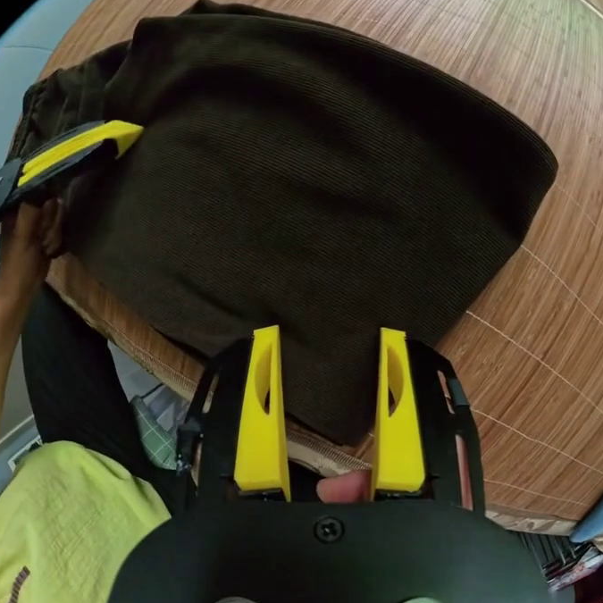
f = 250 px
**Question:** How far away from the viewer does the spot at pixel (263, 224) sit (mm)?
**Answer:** Looks like 190 millimeters.

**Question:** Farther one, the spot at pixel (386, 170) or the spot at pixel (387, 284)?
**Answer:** The spot at pixel (387, 284), by depth.

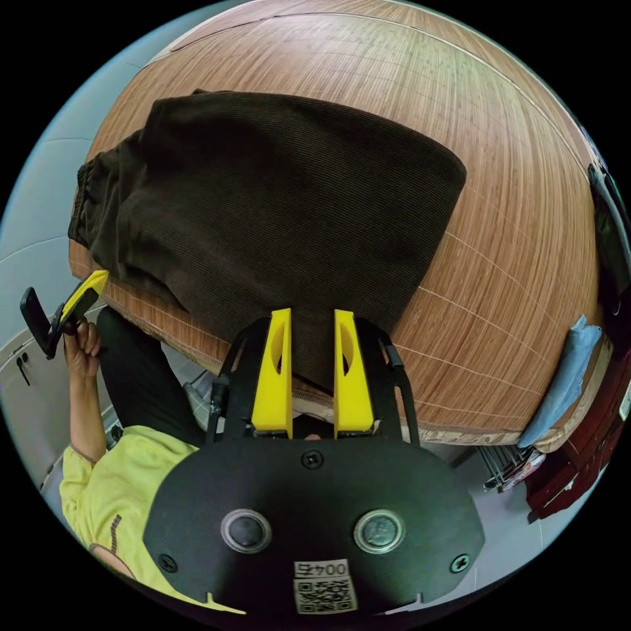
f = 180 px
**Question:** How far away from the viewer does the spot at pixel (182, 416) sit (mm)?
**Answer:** Looks like 447 millimeters.

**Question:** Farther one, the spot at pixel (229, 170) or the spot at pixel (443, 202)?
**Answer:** The spot at pixel (229, 170), by depth.

